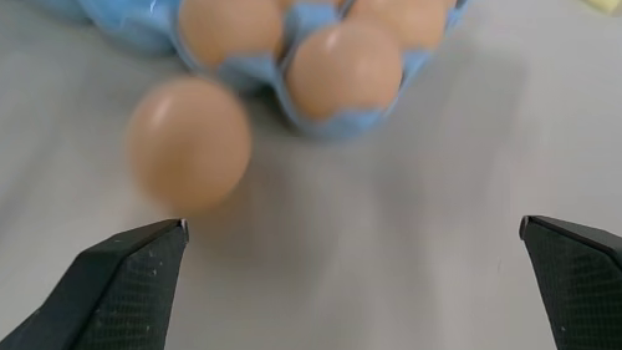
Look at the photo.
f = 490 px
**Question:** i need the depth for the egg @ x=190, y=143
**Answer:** Close to 15.2 cm.

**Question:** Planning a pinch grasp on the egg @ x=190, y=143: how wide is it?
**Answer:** Somewhere near 4.0 cm.

